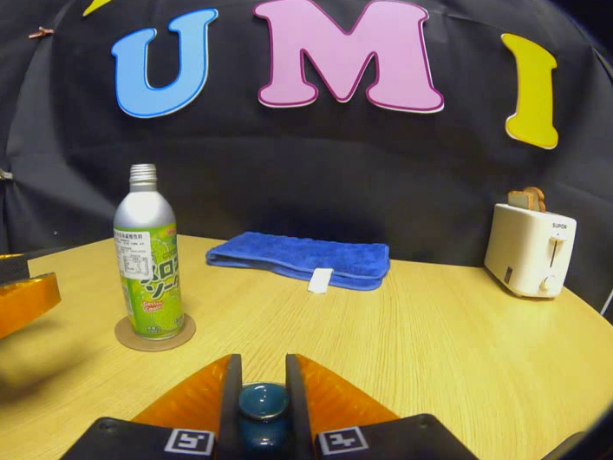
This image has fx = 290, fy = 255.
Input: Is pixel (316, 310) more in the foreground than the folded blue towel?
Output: Yes.
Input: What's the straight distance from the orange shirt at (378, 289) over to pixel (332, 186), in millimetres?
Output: Not in frame.
